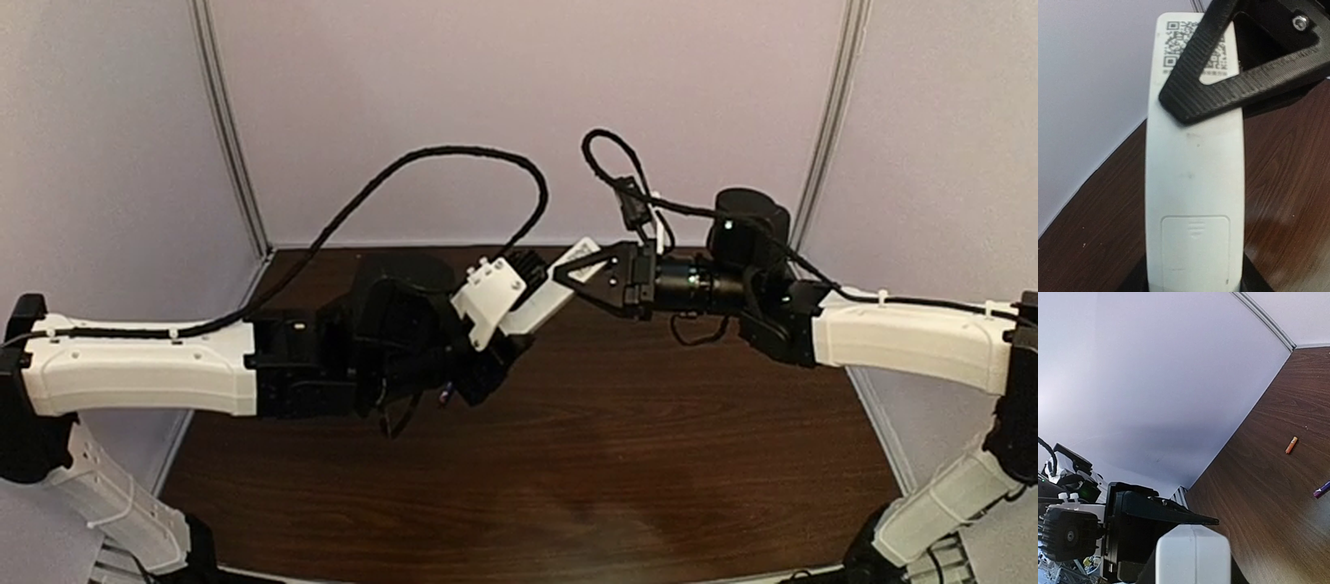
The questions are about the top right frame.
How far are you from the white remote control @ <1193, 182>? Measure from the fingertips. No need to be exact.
5 cm

